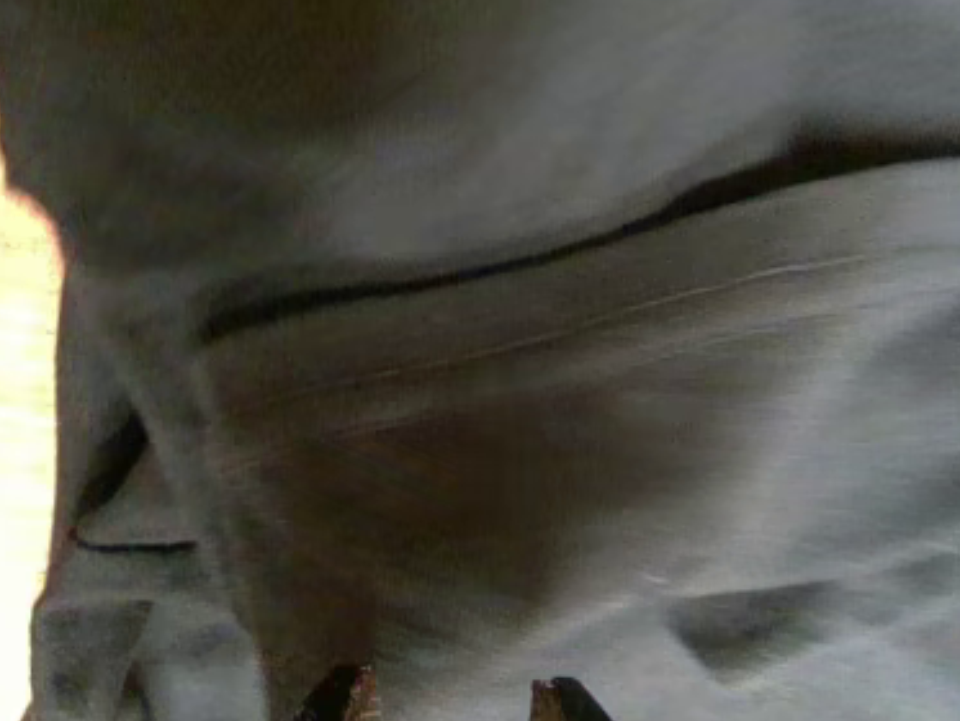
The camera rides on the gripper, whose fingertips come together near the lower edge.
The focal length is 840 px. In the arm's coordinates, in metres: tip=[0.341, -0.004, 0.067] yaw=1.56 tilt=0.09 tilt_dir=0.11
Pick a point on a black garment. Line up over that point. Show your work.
Black garment: at (631, 400)
Going straight down, the gripper lands at: (452, 433)
Offset right in the picture ≈ 0.030 m
Offset up in the picture ≈ 0.006 m
Picture right, in the arm's axes = (cos(yaw), sin(yaw)) = (cos(1.56), sin(1.56)) = (0.011, 1.000)
Picture up, in the arm's axes = (-sin(yaw), cos(yaw)) = (-1.000, 0.011)
Move = offset right × picture right + offset up × picture up = 0.030 × (0.011, 1.000) + 0.006 × (-1.000, 0.011) = (-0.006, 0.030) m
Target = tip + move = (0.341, -0.004) + (-0.006, 0.030) = (0.335, 0.026) m
Length of the move = √((-0.006)² + 0.030²) = 0.031 m
Lined up to begin with (within 0.02 m)? 0.031 ≥ 0.02, so no
